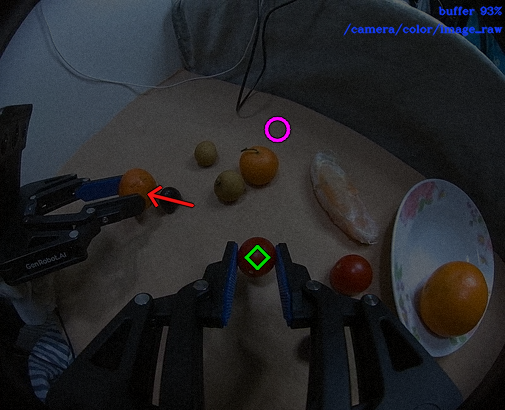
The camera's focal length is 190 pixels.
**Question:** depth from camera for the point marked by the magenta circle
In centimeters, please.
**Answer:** 22.4 cm

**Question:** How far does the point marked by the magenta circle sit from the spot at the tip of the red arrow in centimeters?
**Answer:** 16.1 cm

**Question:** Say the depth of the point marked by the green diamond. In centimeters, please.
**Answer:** 10.6 cm

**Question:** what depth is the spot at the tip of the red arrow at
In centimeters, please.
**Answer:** 15.0 cm

